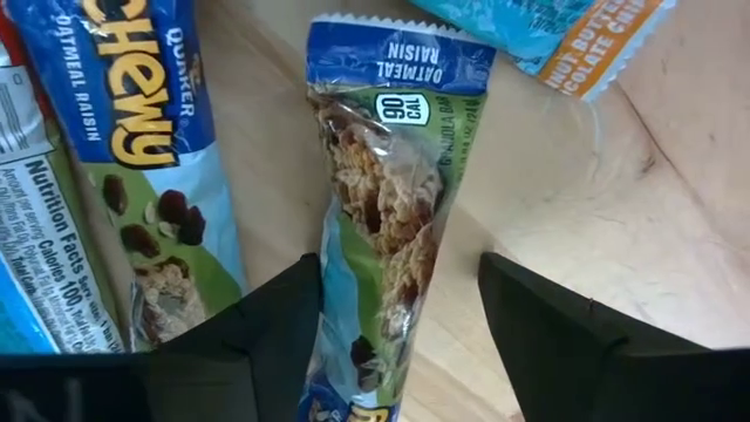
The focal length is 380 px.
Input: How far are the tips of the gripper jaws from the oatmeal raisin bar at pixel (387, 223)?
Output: approximately 3.4cm
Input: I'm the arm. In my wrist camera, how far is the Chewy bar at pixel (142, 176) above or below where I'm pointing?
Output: 3.5cm up
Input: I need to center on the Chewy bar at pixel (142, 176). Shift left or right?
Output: left
